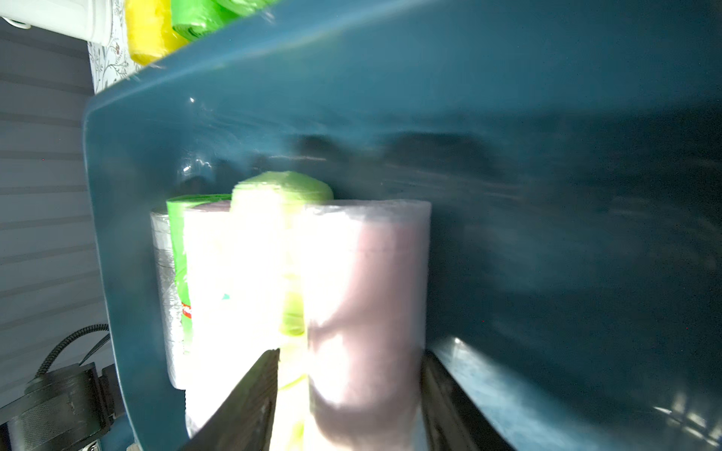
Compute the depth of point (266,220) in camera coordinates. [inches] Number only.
4.0
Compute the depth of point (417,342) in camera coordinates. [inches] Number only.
3.4
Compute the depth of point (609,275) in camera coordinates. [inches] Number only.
2.9
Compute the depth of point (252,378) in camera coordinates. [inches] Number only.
3.1
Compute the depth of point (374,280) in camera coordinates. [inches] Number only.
3.0
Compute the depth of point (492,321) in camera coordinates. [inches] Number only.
3.8
